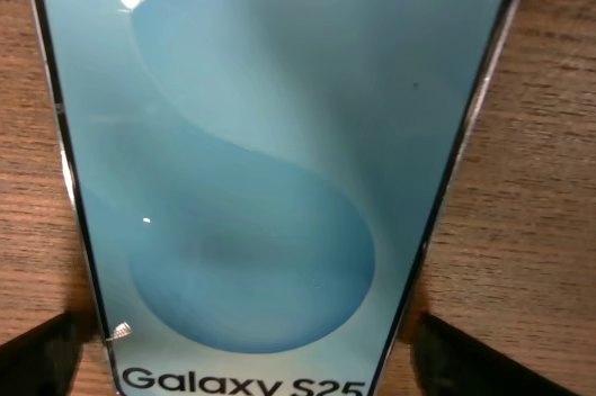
[INFO] the phone at <251, 169> vertical displacement from end effector boresight, wrist camera: up: 1.8 in
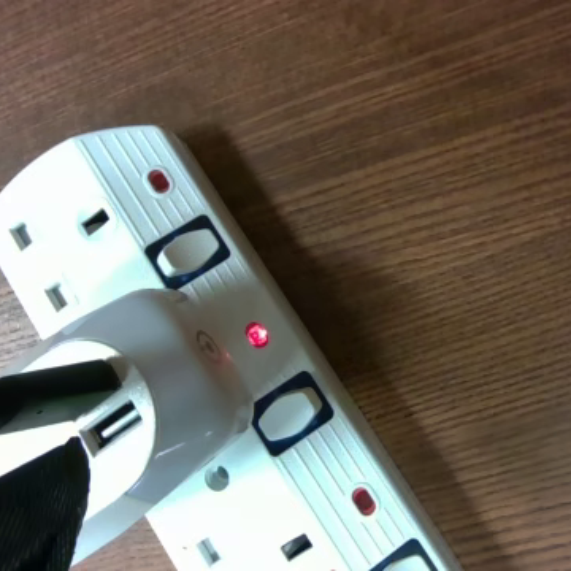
[INFO] the socket at <308, 475> vertical displacement from end effector boresight, wrist camera: down: 1.4 in
